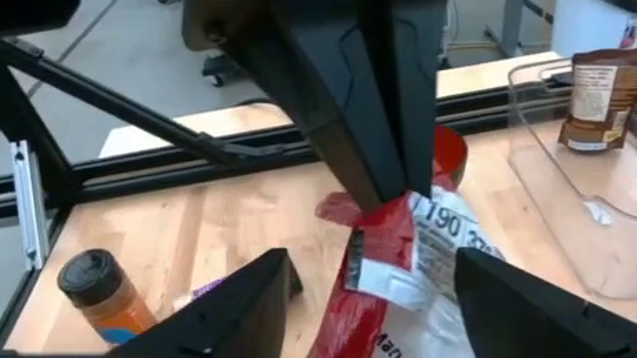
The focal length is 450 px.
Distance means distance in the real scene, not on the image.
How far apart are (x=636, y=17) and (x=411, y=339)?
7.246 ft

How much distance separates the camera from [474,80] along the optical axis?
67.6 centimetres

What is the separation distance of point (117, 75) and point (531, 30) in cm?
259.7

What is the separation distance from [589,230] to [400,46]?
0.42m

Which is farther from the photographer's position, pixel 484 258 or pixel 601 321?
pixel 484 258

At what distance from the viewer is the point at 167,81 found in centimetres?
281.2

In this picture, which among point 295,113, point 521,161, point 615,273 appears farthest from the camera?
point 521,161

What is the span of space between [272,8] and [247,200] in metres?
0.47

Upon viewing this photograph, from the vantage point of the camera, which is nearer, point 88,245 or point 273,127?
point 88,245

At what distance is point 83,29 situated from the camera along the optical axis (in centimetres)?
381.8

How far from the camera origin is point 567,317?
0.07 metres

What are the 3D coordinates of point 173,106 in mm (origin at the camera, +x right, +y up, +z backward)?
(-819, 407, -2534)

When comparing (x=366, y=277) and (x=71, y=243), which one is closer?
(x=366, y=277)

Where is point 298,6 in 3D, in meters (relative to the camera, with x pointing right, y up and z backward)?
(-0.004, 0.036, -0.094)

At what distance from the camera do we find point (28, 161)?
532 millimetres

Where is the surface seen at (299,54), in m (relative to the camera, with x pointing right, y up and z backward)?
(-0.004, 0.027, -0.099)

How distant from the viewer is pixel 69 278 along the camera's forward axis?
34.9 centimetres

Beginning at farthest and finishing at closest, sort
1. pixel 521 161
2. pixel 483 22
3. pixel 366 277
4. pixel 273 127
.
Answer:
pixel 483 22 → pixel 273 127 → pixel 521 161 → pixel 366 277

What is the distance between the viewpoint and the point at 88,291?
34.3 cm

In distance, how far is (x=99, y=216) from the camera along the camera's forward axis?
0.57 metres

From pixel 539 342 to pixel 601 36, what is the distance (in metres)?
2.17

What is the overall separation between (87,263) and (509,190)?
0.42m

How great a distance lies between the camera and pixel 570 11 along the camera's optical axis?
1.82 m
